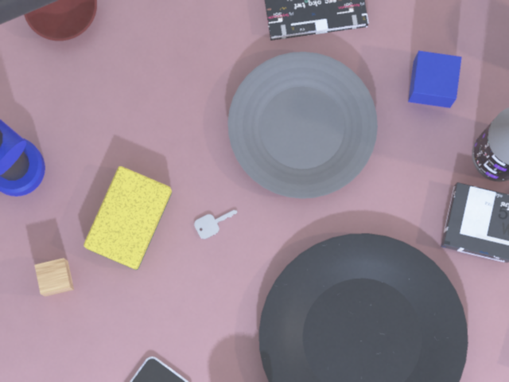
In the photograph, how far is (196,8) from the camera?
1.680 metres

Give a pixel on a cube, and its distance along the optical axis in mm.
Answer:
(54,277), 1589 mm

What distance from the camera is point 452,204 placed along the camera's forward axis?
1.615 meters

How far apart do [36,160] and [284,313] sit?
1.170 feet

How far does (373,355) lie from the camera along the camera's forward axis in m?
1.609

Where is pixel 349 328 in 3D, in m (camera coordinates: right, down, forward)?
(0.116, 0.168, 1.614)

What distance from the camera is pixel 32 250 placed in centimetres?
163.1

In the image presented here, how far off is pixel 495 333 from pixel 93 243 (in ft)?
1.658

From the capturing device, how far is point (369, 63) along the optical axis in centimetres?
167.0

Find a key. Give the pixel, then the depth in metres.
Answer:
[210, 224], 1.633 metres

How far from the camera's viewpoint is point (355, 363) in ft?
5.273

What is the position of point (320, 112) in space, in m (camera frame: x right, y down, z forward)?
(0.083, -0.098, 1.656)

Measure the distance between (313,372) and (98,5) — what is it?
21.15 inches

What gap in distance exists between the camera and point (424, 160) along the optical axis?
1651mm

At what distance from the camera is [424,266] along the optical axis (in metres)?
1.612

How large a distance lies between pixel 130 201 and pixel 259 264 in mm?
177
